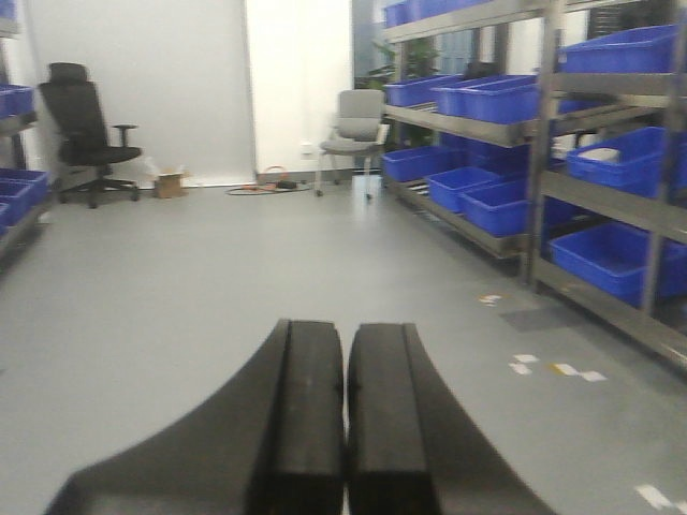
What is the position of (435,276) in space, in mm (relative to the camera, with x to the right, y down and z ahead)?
(510, 208, 2595)

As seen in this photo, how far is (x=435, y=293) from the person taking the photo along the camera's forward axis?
2405 millimetres

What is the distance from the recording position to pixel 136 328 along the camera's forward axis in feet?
7.187

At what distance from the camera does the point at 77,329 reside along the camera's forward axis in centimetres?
221.1

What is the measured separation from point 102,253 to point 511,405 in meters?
2.415

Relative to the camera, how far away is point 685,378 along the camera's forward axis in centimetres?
172.3

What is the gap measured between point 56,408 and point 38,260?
5.179 feet

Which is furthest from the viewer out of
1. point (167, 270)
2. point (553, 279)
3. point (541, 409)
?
point (167, 270)

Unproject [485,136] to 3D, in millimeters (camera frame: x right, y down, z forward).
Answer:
(736, -463, 2532)

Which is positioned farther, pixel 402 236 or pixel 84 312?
pixel 402 236

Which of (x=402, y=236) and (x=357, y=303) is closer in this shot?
(x=357, y=303)

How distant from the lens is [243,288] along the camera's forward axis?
8.330 feet

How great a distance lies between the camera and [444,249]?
293.8 cm

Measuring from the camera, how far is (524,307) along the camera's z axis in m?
2.237

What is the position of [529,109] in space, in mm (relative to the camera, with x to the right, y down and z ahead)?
(904, -565, 2427)

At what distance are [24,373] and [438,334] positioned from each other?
1.534m

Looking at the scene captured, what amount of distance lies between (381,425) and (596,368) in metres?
1.980

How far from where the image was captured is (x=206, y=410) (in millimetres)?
79

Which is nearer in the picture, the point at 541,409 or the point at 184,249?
the point at 541,409

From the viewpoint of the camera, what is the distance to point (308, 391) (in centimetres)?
8.9

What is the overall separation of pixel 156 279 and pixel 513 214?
1.778m

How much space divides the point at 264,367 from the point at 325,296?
233.6 cm

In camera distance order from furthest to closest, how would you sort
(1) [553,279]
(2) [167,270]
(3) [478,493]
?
(2) [167,270] > (1) [553,279] > (3) [478,493]
